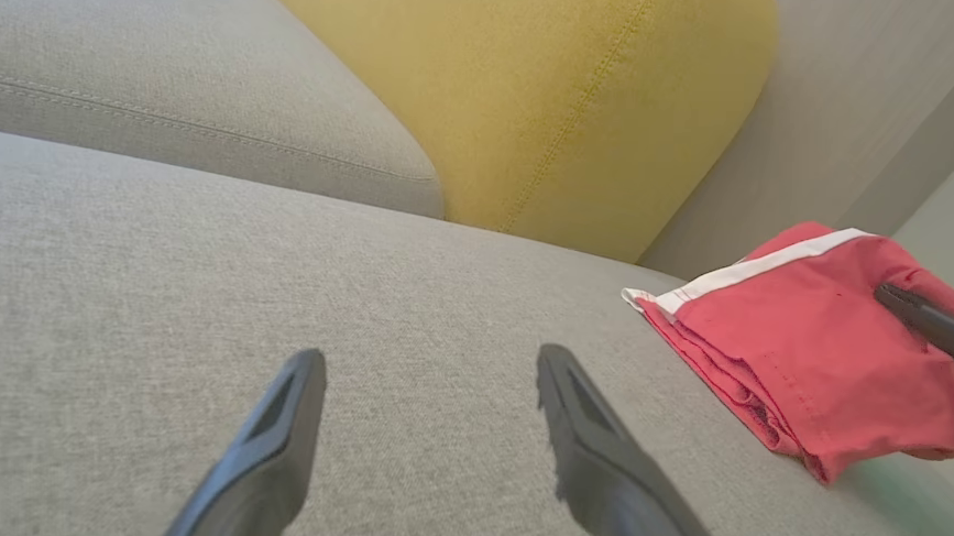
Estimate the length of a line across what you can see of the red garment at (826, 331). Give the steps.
Real size ≈ 15.9 cm
Edge pixels: (752, 253), (947, 458)
Apparent size = √((947 − 752)² + (458 − 253)²) = 283 px
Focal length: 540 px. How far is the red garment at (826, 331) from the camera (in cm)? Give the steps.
Distance = focal length × real size / apparent size = 540 × 15.9 / 283 = 30.3 cm
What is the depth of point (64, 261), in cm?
16.5
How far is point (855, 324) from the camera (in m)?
0.313
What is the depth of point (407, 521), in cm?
14.3
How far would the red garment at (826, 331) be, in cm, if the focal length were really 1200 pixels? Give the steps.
Distance = focal length × real size / apparent size = 1200 × 15.9 / 283 = 67.4 cm
